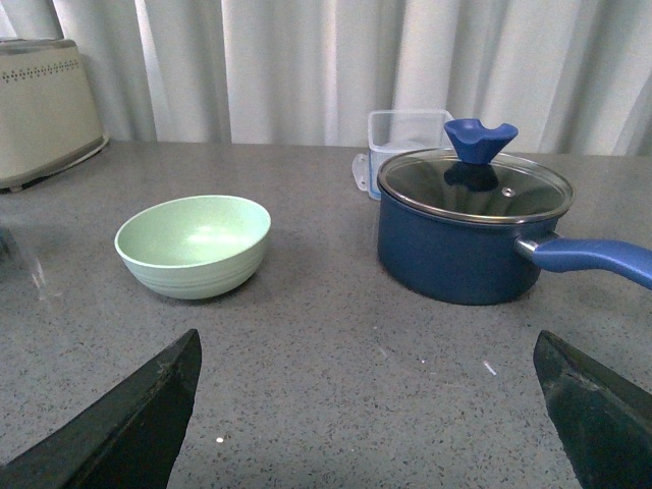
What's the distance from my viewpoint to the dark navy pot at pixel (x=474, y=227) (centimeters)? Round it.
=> Its depth is about 31 centimeters.
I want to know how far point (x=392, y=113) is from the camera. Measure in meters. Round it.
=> The camera is 0.72 meters from point (x=392, y=113).
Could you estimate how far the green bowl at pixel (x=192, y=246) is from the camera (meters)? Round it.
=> 0.42 meters or so.
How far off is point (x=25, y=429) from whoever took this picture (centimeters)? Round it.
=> It's 25 centimeters away.
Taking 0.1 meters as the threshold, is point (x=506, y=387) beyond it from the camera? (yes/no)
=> yes
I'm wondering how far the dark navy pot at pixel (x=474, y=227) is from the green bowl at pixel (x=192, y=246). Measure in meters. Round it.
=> That's roughly 0.27 meters.
